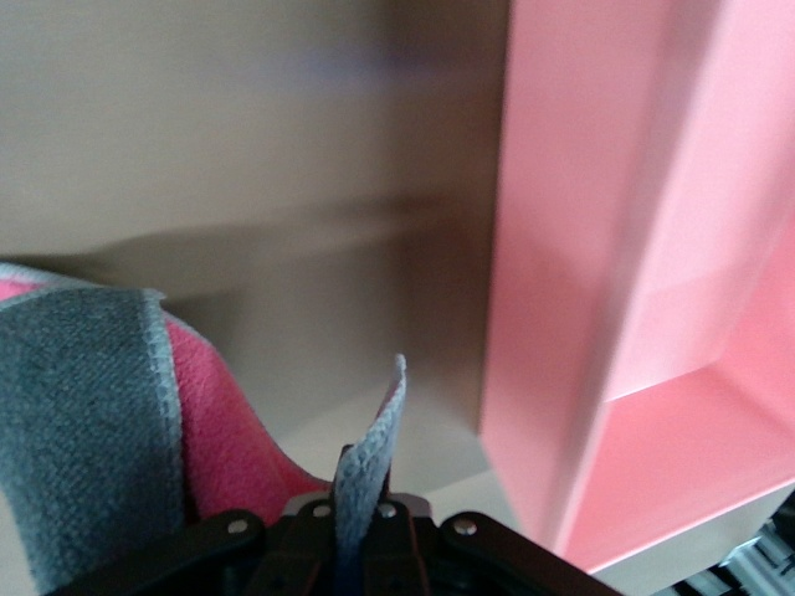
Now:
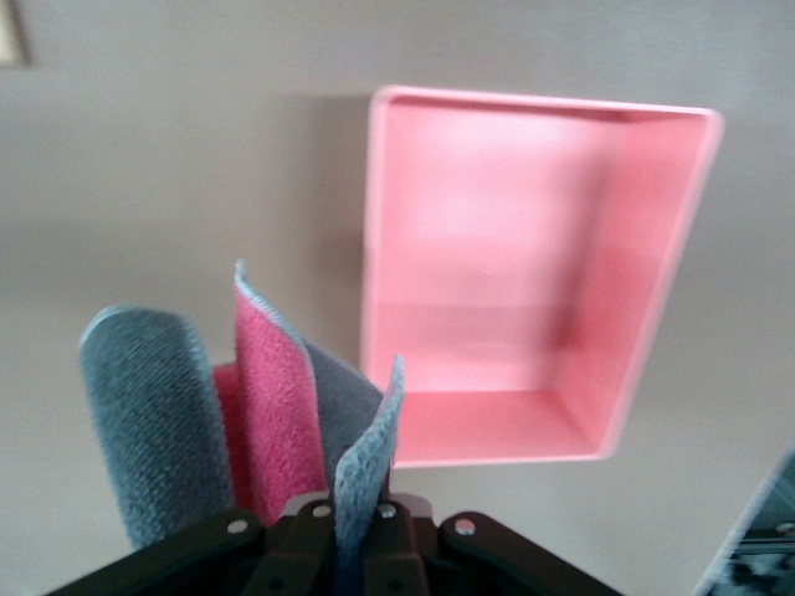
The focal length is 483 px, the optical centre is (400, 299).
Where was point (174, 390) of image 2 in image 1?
moved
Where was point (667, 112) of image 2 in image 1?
out of view
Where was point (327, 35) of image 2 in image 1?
out of view
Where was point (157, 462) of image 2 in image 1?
moved
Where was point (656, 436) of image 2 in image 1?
out of view
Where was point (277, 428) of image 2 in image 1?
moved
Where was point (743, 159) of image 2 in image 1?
out of view
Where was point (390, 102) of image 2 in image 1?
out of view
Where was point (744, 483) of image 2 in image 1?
out of view
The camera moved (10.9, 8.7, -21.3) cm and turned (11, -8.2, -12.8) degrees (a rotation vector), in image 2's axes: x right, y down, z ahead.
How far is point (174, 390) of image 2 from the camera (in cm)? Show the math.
In image 1: it moved, so can't triangulate
Depth ≈ 16.6 cm
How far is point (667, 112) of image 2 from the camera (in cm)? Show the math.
In image 1: out of view, so can't triangulate
Depth ≈ 32.9 cm
